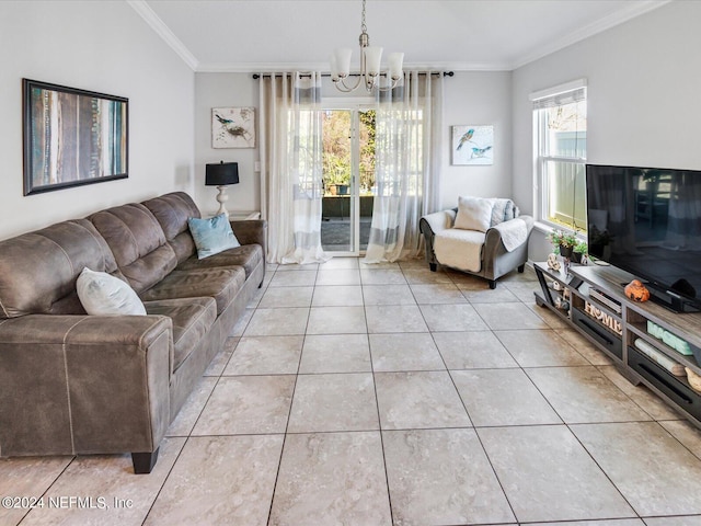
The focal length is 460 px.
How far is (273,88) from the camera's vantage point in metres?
5.73

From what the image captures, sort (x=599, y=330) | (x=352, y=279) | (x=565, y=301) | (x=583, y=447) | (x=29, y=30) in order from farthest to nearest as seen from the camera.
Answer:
1. (x=352, y=279)
2. (x=565, y=301)
3. (x=599, y=330)
4. (x=29, y=30)
5. (x=583, y=447)

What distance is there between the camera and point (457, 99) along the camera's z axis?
593 centimetres

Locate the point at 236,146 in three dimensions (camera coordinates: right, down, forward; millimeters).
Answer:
(-1472, -1500, 5914)

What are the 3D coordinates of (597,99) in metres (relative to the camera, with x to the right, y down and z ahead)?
(2.18, -1.45, 4.06)

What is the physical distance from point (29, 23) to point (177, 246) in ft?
6.08

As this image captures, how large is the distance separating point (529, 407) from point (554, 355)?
0.79m

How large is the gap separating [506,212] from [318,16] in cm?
295

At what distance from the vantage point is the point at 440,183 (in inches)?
237

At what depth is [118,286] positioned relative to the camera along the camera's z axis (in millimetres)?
2383

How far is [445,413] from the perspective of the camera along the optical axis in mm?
2445

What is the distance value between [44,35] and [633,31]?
4121 mm

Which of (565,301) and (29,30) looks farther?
(565,301)

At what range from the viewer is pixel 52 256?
2.29 metres

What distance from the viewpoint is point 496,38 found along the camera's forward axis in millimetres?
4789

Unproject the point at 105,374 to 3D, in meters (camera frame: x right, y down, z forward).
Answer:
(-1.02, 0.46, 1.91)

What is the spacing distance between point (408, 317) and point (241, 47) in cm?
348

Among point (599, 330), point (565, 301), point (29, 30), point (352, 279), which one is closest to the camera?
point (29, 30)

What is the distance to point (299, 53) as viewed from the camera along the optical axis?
17.3ft

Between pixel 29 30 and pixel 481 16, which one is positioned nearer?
pixel 29 30

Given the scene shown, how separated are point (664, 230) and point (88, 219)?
3.56 metres

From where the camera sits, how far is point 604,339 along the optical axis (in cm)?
306

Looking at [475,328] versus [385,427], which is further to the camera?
[475,328]
